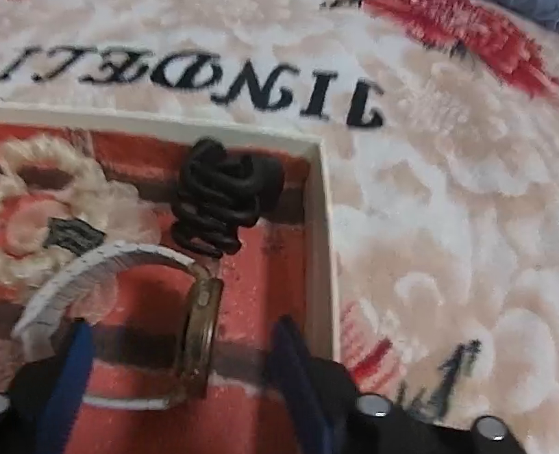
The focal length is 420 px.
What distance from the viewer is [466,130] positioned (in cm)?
27.8

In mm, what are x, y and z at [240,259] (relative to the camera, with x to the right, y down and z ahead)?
(-18, 15, 189)

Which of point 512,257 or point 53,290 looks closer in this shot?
point 53,290

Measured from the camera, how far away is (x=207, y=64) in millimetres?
273

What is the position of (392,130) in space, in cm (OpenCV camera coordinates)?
(7.6, -6.2, 26.7)

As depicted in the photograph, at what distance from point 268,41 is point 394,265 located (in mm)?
198

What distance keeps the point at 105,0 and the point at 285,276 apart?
0.309 m

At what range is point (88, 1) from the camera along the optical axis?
1.050ft

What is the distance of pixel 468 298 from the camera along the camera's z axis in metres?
0.204

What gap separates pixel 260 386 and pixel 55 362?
0.301 feet

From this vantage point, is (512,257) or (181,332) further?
(512,257)

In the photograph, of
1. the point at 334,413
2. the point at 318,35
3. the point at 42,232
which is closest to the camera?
the point at 334,413

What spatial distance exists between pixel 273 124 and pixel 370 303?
0.403 feet

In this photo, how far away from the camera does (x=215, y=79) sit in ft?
0.871

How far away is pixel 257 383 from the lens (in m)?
0.159

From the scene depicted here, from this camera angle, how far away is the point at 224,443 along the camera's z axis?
0.468 ft

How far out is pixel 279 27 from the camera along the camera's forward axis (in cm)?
32.4
